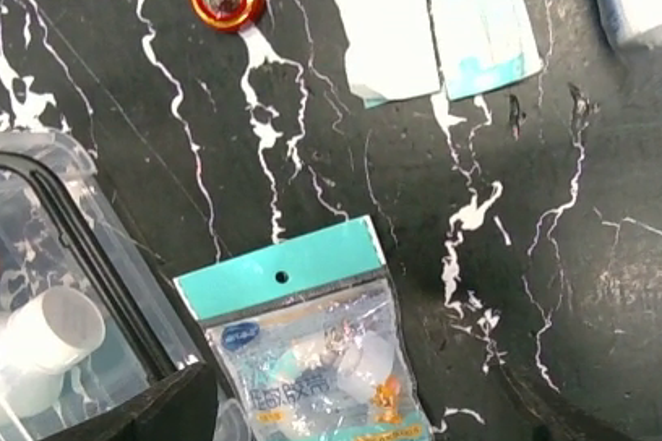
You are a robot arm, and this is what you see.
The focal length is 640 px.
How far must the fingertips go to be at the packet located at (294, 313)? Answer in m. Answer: 0.100m
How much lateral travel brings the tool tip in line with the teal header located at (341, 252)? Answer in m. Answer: left: 0.006m
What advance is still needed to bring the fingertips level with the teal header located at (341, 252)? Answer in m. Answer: 0.082m
